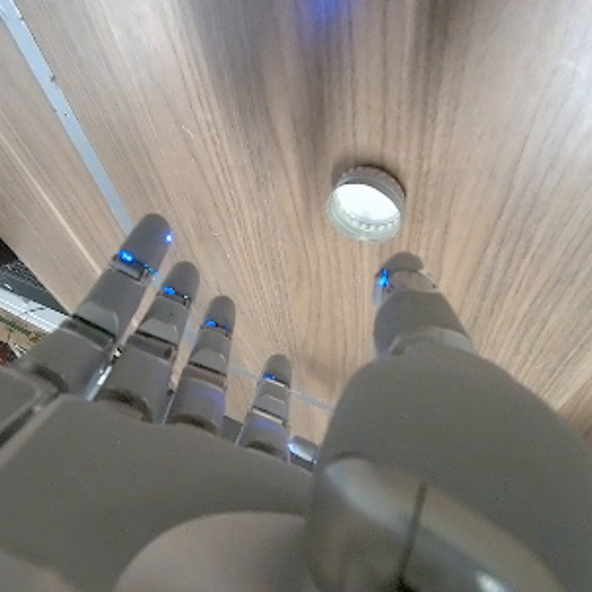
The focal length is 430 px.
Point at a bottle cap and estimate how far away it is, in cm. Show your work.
Pixel: (365, 202)
Edges: (327, 196), (405, 209)
Apparent size = sqrt((405 - 327)^2 + (209 - 196)^2) = 79 px
Real size ≈ 3.9 cm
Depth = focal length * real size / apparent size = 430 * 3.9 / 79 = 21.2 cm
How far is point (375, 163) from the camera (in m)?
0.21
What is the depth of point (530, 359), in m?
0.27
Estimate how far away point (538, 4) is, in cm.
13.9
